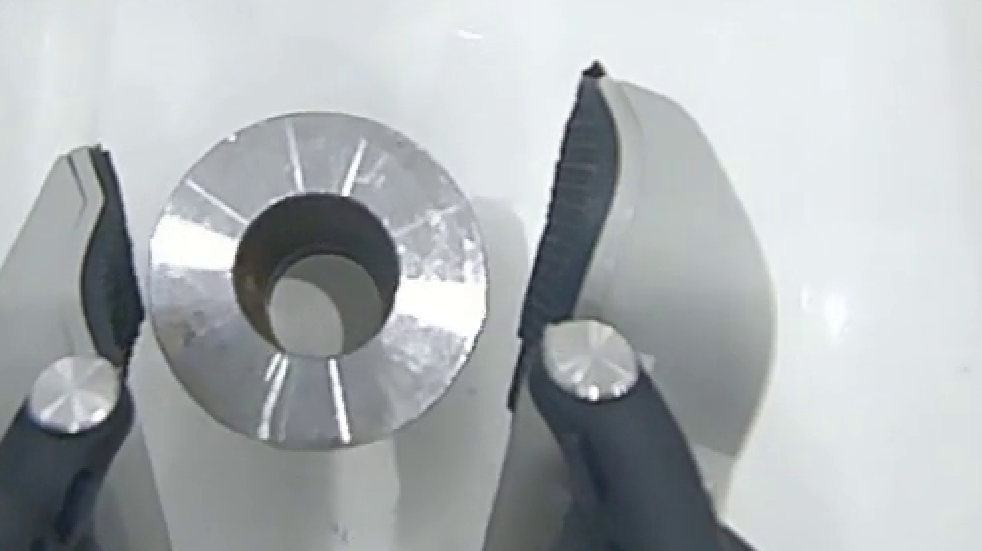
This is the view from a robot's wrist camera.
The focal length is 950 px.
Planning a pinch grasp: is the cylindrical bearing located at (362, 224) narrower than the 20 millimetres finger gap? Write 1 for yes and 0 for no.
0
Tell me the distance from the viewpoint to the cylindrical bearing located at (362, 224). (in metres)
0.11 metres
